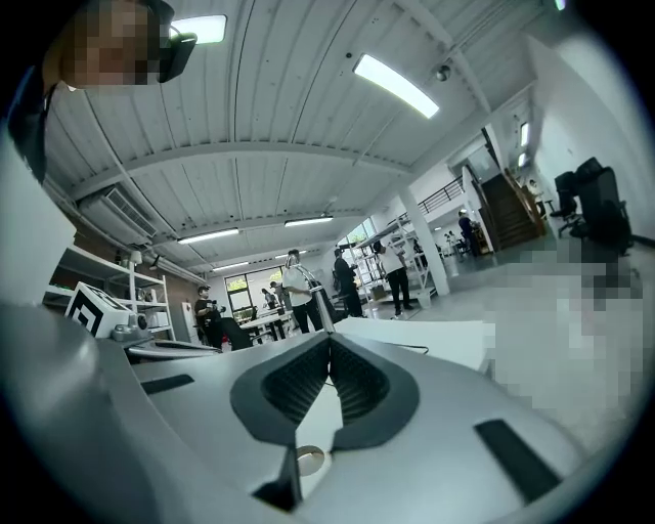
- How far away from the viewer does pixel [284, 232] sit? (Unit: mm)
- ~4359 mm
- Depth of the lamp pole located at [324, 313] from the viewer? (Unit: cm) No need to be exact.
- ~56 cm
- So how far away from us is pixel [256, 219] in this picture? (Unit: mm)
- ~3237 mm
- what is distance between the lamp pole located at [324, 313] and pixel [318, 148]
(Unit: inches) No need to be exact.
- ~87 in
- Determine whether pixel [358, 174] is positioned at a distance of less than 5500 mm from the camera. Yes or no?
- yes
